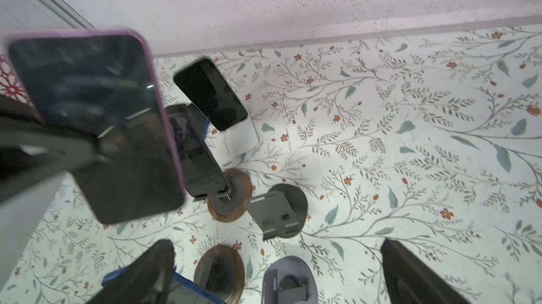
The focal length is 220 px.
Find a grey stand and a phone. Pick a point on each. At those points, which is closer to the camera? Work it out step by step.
Grey stand: pixel (277, 209), depth ≈ 31.0 cm
Phone: pixel (83, 71), depth ≈ 13.3 cm
Compare the depths: 13.3 < 31.0
Closer: phone
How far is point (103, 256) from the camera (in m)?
0.460
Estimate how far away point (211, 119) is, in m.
0.430
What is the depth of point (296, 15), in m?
0.526
